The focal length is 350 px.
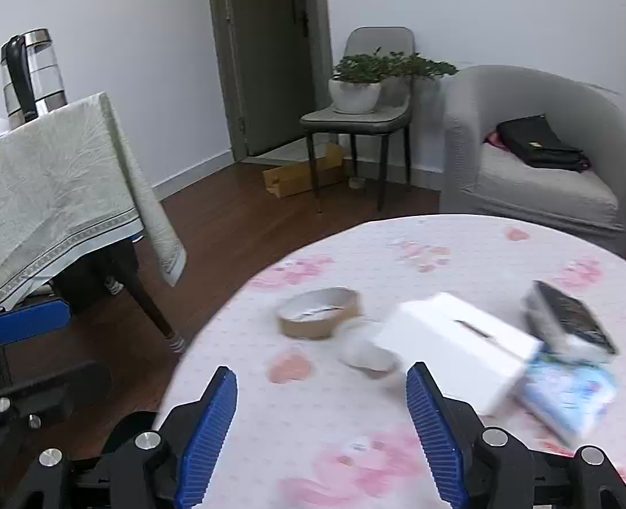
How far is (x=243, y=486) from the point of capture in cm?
15.7

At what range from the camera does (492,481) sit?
57 millimetres

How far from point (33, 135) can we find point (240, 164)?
78.68 inches

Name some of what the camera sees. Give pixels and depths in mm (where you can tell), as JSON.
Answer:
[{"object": "blue tissue pack", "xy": [572, 396], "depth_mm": 152}, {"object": "cloth-covered table", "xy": [18, 218]}, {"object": "plant", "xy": [368, 92], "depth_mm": 1314}, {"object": "small clear tape roll", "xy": [368, 350]}, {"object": "grey armchair", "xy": [544, 189], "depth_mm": 838}, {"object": "kettle", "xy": [32, 74]}]

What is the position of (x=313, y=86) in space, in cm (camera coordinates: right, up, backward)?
(-0.3, 142.8, -275.9)

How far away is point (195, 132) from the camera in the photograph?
2.103 meters

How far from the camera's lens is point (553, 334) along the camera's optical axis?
0.583 ft

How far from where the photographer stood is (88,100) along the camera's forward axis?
49.7 cm

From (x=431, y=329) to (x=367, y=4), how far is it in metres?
1.750

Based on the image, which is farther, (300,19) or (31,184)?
(300,19)

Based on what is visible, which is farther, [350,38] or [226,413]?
[350,38]

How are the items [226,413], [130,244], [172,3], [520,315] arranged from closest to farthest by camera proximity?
[226,413], [520,315], [130,244], [172,3]

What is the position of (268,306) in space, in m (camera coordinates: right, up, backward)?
(-0.036, -0.042, -0.284)

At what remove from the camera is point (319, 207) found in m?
1.602

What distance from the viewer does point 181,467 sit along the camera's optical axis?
65 mm

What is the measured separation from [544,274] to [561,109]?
1.218 m

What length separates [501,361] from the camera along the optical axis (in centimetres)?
15.3
